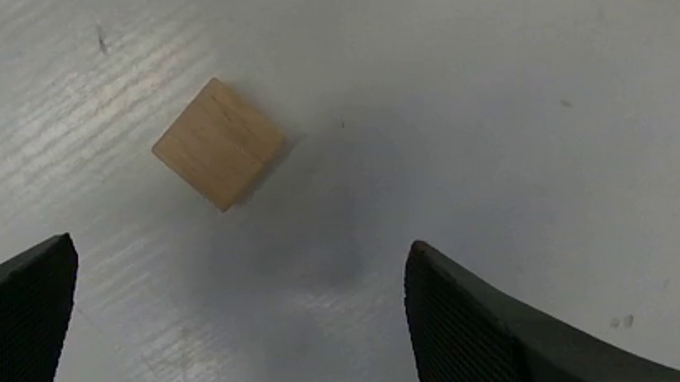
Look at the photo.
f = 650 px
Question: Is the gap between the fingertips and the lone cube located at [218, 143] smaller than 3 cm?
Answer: no

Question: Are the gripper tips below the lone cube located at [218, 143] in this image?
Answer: yes

